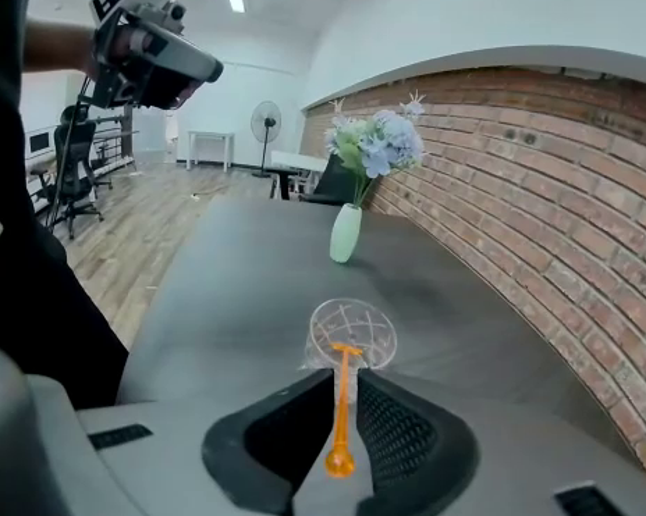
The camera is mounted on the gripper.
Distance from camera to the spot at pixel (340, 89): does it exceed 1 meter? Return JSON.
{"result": true}
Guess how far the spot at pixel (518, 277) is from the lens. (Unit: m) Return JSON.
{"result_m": 0.427}
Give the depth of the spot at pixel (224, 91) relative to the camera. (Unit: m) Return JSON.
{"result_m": 3.176}
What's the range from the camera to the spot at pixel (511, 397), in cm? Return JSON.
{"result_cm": 21.4}
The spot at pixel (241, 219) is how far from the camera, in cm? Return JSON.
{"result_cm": 55.0}
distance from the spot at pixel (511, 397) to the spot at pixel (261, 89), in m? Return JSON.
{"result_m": 4.717}
